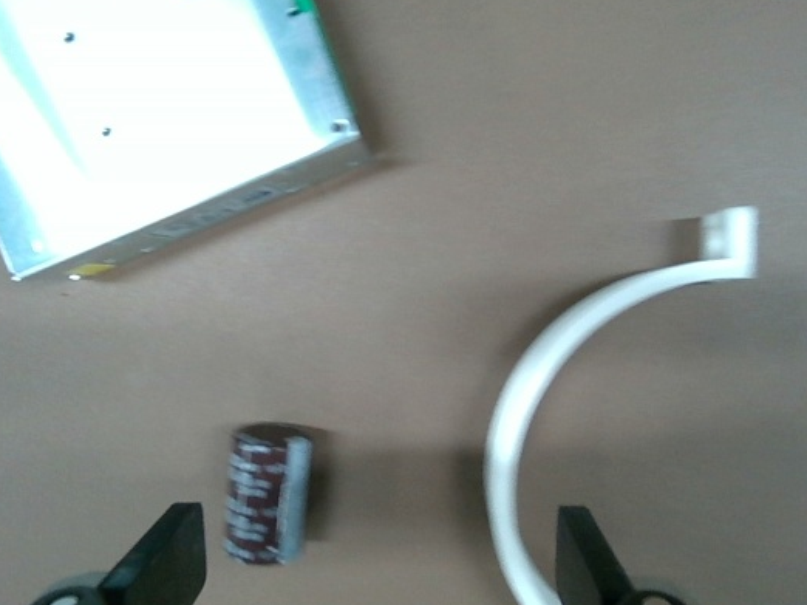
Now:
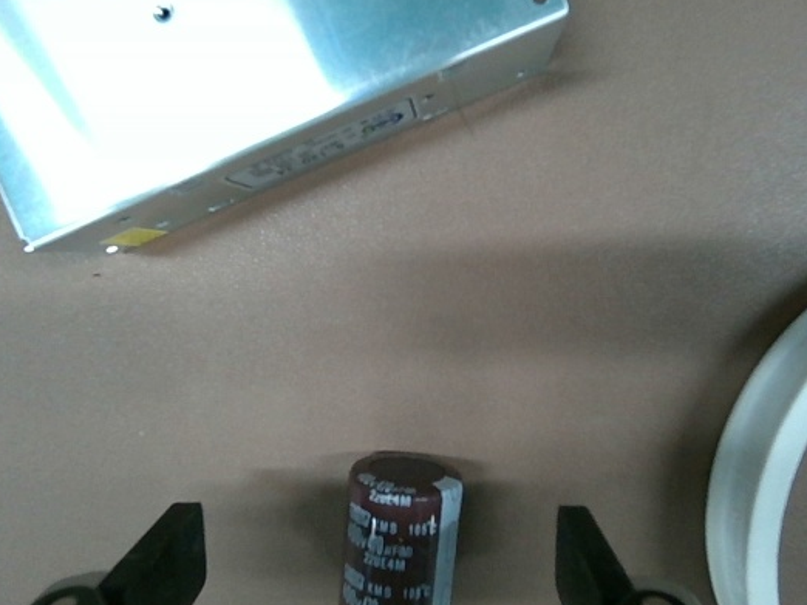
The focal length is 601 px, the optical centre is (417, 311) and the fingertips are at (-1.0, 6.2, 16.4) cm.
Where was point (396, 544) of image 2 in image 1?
[258, 479]
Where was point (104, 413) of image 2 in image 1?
[68, 395]
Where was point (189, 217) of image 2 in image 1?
[128, 256]
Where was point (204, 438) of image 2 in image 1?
[140, 413]
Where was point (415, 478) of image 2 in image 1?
[274, 436]
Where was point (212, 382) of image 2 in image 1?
[145, 372]
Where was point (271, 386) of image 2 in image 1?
[186, 375]
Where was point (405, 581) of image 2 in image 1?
[264, 504]
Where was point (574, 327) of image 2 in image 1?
[393, 336]
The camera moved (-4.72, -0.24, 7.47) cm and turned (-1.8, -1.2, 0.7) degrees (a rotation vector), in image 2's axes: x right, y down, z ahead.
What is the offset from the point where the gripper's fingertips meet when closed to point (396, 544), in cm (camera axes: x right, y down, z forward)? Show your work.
In image 1: (258, 479)
Lens distortion: small
Corrected for the turn = (258, 479) rotated by (1.8, 1.2, -0.7) degrees = (275, 460)
Shift in x = 275 - 396 = -121 px
Pixels from centre = 275 - 417 = -142 px
Depth = (focal length * move right - pixels from centre * move ahead) / shift = (601 * (-4.72) - (-142) * 7.47) / (-121) = (-2836.72 - (-1060.74)) / (-121) = -1775.98 / (-121) = 14.7 cm
Right of the camera = (x - centre x) * depth / focal length = (396 - 417) * 14.7 / 601 = -0.5 cm
Down from the camera = (y - centre y) * depth / focal length = (544 - 311) * 14.7 / 601 = 5.7 cm
Offset = (right, down, depth) - fingertips = (-0.5, 5.7, 14.7) - (-1.0, 6.2, 16.4) = (0.5, -0.5, -1.7) cm
Would closing now pinch that exact spot? yes
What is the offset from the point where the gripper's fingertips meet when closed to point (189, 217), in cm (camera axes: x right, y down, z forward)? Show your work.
In image 1: (128, 256)
Lens distortion: small
Corrected for the turn = (128, 256) rotated by (1.8, 1.2, -0.7) degrees = (142, 241)
Shift in x = 142 - 189 = -47 px
Pixels from centre = 142 - 417 = -275 px
Depth = (focal length * move right - pixels from centre * move ahead) / shift = (601 * (-4.72) - (-275) * 7.47) / (-47) = (-2836.72 - (-2054.25)) / (-47) = -782.47 / (-47) = 16.6 cm
Right of the camera = (x - centre x) * depth / focal length = (189 - 417) * 16.6 / 601 = -6.3 cm
Down from the camera = (y - centre y) * depth / focal length = (217 - 311) * 16.6 / 601 = -2.6 cm
Offset = (right, down, depth) - fingertips = (-6.3, -2.6, 16.6) - (-1.0, 6.2, 16.4) = (-5.3, -8.8, 0.2) cm
Would closing now pinch that exact spot? no
